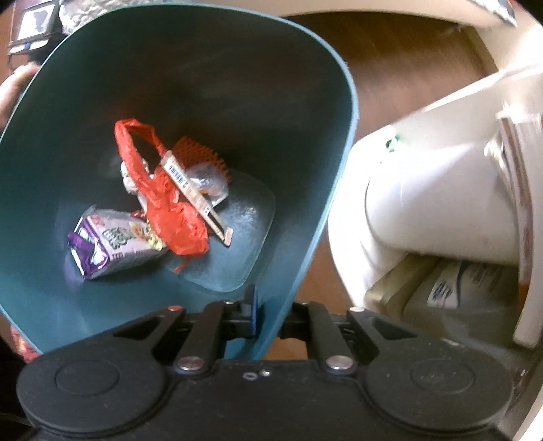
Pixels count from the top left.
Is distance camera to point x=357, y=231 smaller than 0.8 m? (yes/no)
Yes
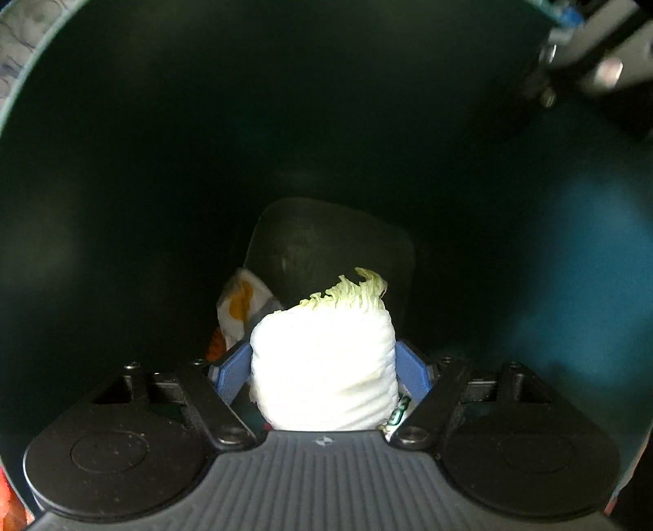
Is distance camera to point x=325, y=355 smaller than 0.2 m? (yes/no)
Yes
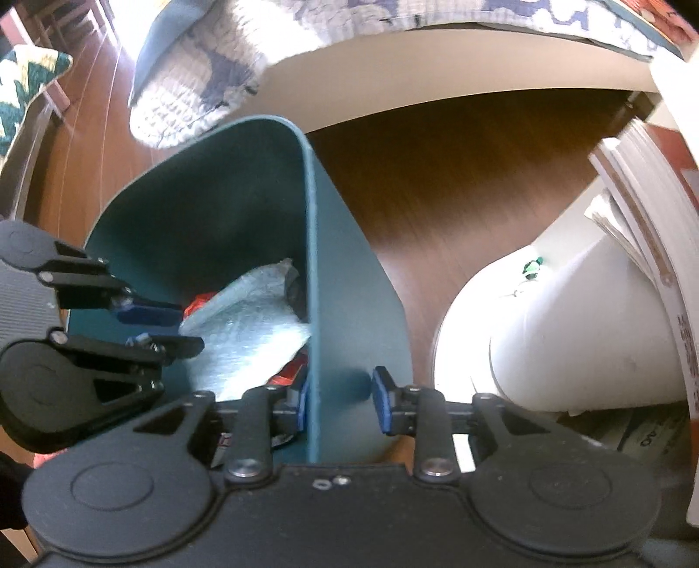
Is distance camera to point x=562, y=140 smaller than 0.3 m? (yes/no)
No
